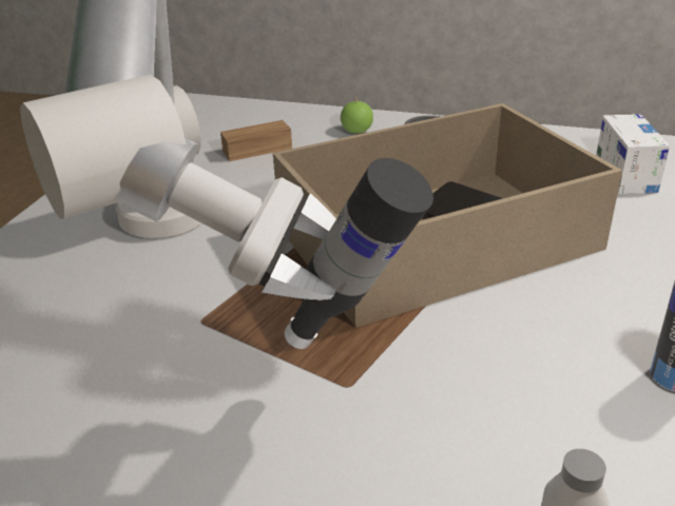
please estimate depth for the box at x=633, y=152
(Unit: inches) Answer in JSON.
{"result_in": 43.0}

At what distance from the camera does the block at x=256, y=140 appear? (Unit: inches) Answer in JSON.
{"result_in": 49.9}

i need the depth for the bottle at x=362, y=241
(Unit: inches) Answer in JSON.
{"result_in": 23.9}

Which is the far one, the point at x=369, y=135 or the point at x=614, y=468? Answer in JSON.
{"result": "point at x=369, y=135"}

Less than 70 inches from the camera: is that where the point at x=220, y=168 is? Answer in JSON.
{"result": true}

